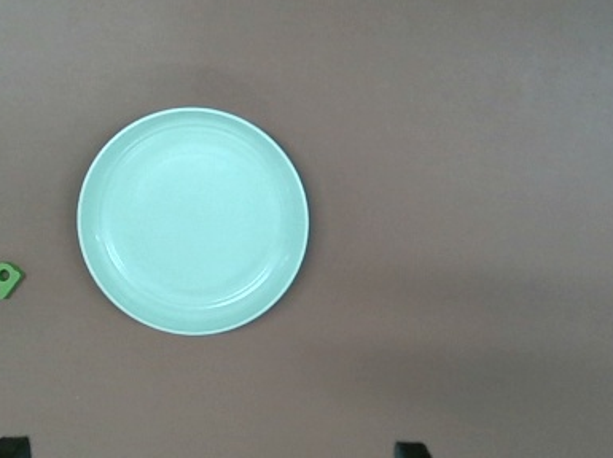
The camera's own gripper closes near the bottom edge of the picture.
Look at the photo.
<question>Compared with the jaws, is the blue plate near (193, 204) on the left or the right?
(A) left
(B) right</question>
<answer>(A) left</answer>
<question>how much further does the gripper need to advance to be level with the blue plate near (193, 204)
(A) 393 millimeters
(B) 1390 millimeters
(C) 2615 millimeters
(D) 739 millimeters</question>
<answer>(A) 393 millimeters</answer>
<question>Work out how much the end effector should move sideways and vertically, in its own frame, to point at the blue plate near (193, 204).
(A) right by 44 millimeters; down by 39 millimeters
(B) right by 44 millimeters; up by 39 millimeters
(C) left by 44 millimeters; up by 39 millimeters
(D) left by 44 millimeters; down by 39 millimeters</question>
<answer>(C) left by 44 millimeters; up by 39 millimeters</answer>
